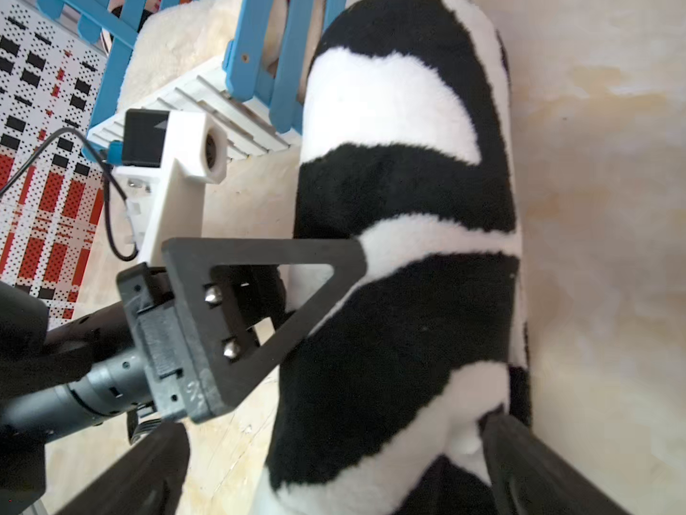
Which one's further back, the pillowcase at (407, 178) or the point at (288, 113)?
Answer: Given the pillowcase at (407, 178) and the point at (288, 113), the farther one from the lens is the point at (288, 113).
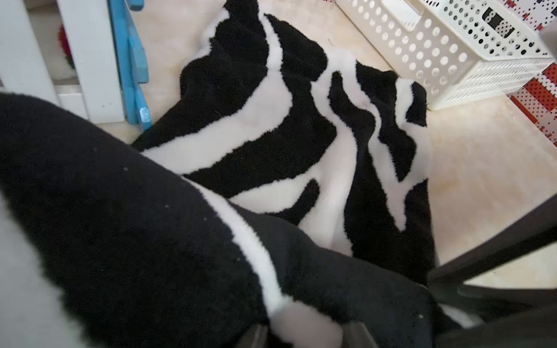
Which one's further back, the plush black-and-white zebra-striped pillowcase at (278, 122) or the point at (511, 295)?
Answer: Given the plush black-and-white zebra-striped pillowcase at (278, 122) and the point at (511, 295), the farther one from the lens is the plush black-and-white zebra-striped pillowcase at (278, 122).
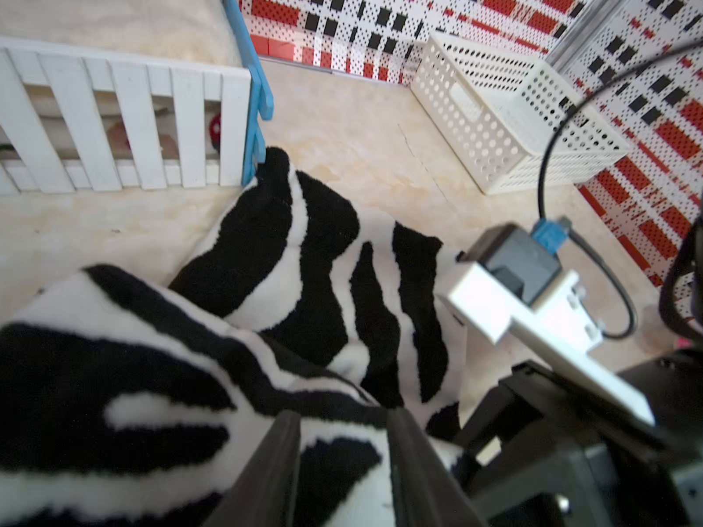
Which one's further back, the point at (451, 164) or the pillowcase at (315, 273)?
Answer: Given the point at (451, 164) and the pillowcase at (315, 273), the farther one from the lens is the point at (451, 164).
